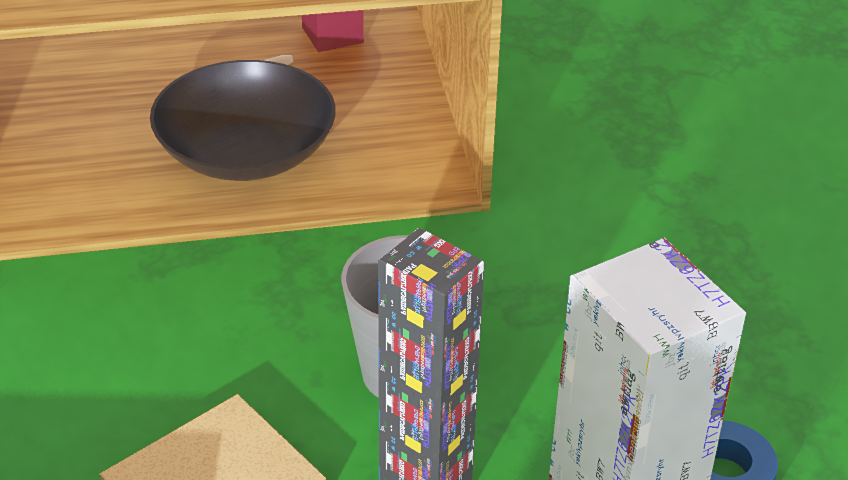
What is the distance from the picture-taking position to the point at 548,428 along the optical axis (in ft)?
3.290

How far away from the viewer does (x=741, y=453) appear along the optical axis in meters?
0.974

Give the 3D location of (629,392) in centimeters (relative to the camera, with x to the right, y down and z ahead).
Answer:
(10.9, 8.1, 80.6)

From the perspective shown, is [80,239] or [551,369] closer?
[551,369]

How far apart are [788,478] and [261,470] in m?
0.337

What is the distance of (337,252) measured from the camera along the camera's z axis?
1133mm

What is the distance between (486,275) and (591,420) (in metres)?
0.277

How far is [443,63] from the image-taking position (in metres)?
1.272

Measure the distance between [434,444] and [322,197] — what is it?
0.329 meters

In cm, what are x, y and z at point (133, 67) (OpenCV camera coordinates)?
(-24.9, -14.8, 130.0)

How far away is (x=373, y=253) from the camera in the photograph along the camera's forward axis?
3.310 ft

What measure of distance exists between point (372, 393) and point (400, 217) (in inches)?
7.25

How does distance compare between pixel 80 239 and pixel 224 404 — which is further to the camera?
pixel 80 239

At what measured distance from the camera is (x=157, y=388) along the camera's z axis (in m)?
1.024

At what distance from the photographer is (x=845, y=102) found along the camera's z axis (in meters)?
1.290

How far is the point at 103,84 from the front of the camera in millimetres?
1280

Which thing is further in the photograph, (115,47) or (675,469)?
(115,47)

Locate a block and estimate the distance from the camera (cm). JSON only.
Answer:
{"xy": [334, 29], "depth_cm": 131.3}
